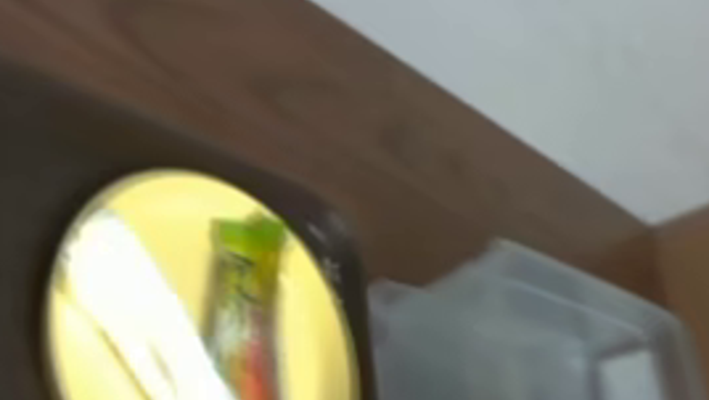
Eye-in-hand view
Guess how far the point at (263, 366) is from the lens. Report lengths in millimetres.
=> 458 mm
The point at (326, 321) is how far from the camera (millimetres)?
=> 509 mm
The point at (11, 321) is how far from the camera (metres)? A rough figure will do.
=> 0.38 m
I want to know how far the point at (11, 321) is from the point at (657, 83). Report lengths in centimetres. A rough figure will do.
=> 63 cm
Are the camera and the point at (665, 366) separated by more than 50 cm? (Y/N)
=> Y
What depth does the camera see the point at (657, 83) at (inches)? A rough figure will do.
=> 32 in
